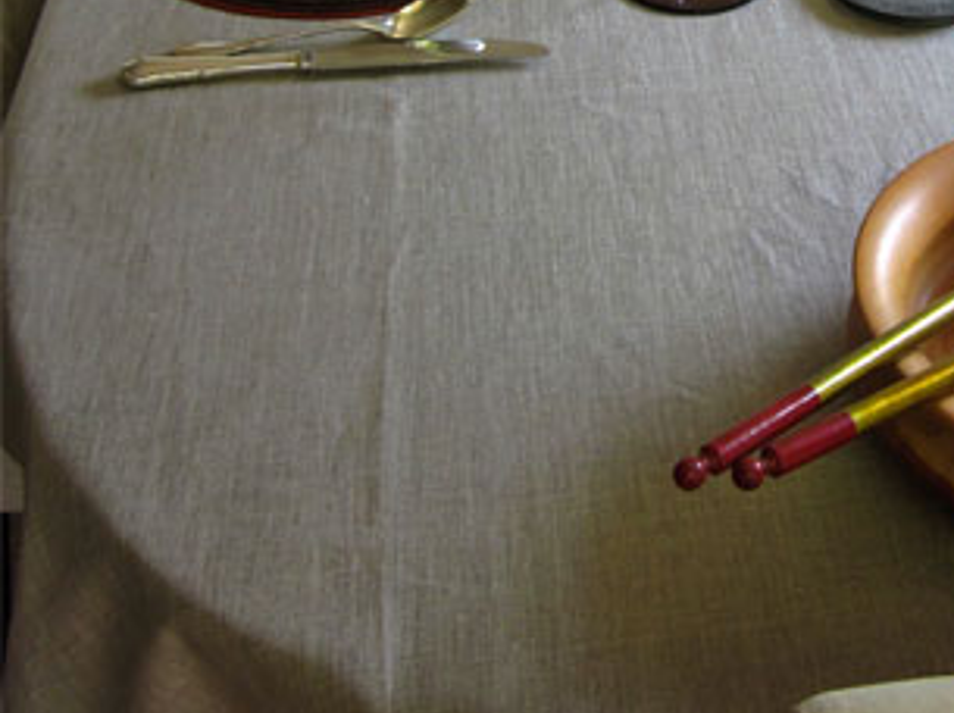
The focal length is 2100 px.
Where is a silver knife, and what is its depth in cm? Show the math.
Location: (326, 60)
Endpoints: (120, 73), (545, 48)
Apparent size = √((545 - 120)² + (73 - 48)²) = 426 px
Physical size ≈ 24.4 cm
Depth = focal length · physical size / apparent size = 2100 · 24.4 / 426 = 120.3 cm
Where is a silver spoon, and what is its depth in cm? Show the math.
Location: (383, 26)
Endpoints: (170, 54), (473, 1)
Apparent size = √((473 - 170)² + (54 - 1)²) = 308 px
Physical size ≈ 18.2 cm
Depth = focal length · physical size / apparent size = 2100 · 18.2 / 308 = 124.1 cm
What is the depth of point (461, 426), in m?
1.00
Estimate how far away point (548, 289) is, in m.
1.06
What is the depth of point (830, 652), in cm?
91.2
